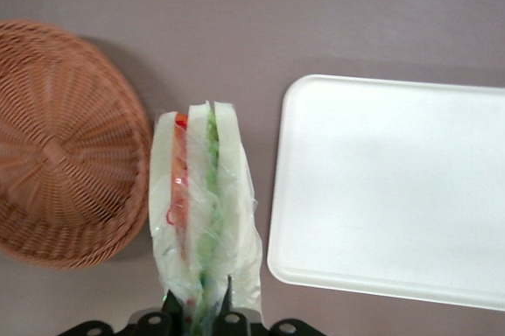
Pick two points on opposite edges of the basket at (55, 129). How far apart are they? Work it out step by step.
True size ≈ 28.4 cm
Edges: (54, 28), (54, 267)
Size in pixels = 267 − 28 = 239 px
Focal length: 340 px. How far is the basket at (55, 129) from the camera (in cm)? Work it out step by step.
Depth = focal length × true size / size in pixels = 340 × 28.4 / 239 = 40.4 cm
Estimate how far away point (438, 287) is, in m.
0.433
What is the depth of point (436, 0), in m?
0.343
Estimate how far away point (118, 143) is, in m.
0.418
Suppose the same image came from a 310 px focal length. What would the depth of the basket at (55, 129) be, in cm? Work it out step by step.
Depth = focal length × true size / size in pixels = 310 × 28.4 / 239 = 36.8 cm
